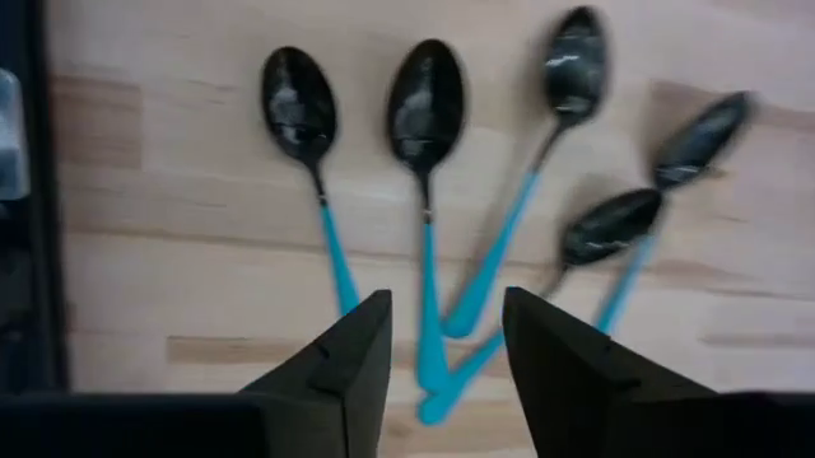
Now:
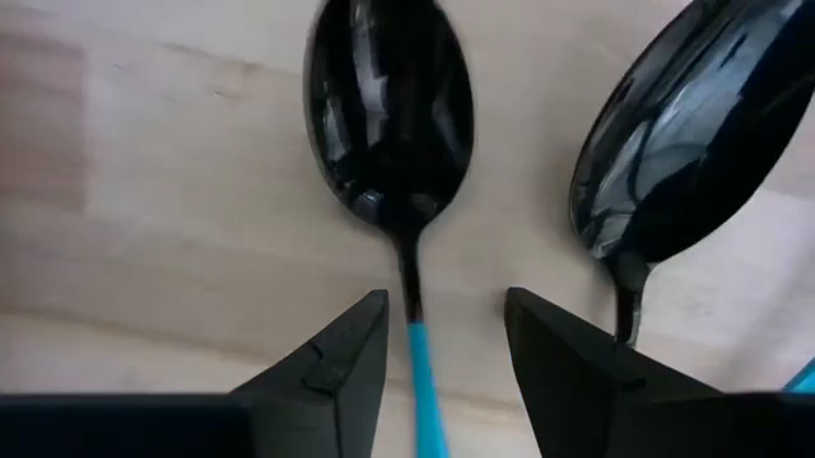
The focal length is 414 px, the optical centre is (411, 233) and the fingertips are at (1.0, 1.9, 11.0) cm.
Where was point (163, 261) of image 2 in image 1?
[190, 192]
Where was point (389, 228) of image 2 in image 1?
[303, 158]
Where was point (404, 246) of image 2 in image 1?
[312, 170]
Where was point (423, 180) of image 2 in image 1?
[316, 133]
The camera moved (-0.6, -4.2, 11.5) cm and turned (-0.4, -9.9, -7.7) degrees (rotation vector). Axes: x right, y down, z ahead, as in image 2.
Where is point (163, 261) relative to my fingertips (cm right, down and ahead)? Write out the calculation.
Match in image 1: (190, 192)
Lens distortion: small
Corrected for the turn = (190, 192) rotated by (0.4, 9.9, 7.7) degrees = (282, 169)
Disparity in x = 282 - 163 = 119 px
Pixels from centre = 282 - 411 = -129 px
Depth = (focal length × move right - pixels from centre × move ahead) / disparity = (414 × (-0.6) - (-129) × 11.5) / 119 = (-248.4 - (-1483.5)) / 119 = 1235.1 / 119 = 10.4 cm
Right of the camera = (x - centre x) × depth / focal length = (163 - 411) × 10.4 / 414 = -6.2 cm
Down from the camera = (y - centre y) × depth / focal length = (261 - 233) × 10.4 / 414 = 0.7 cm
From the fingertips = (right, down, depth) - fingertips = (-6.2, 0.7, 10.4) - (1.0, 1.9, 11.0) = (-7.2, -1.2, -0.6) cm
Between the fingers? no
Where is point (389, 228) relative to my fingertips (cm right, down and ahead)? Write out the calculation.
Match in image 1: (303, 158)
Lens distortion: small
Corrected for the turn = (303, 158) rotated by (0.4, 9.9, 7.7) degrees = (387, 148)
Disparity in y = 148 - 228 = -80 px
Pixels from centre = 148 - 233 = -85 px
Depth = (focal length × move down - pixels from centre × move ahead) / disparity = (414 × (-4.2) - (-85) × 11.5) / (-80) = (-1738.8 - (-977.5)) / (-80) = -761.3 / (-80) = 9.5 cm
Right of the camera = (x - centre x) × depth / focal length = (389 - 411) × 9.5 / 414 = -0.5 cm
Down from the camera = (y - centre y) × depth / focal length = (228 - 233) × 9.5 / 414 = -0.1 cm
From the fingertips = (right, down, depth) - fingertips = (-0.5, -0.1, 9.5) - (1.0, 1.9, 11.0) = (-1.5, -2.0, -1.5) cm
Between the fingers? no
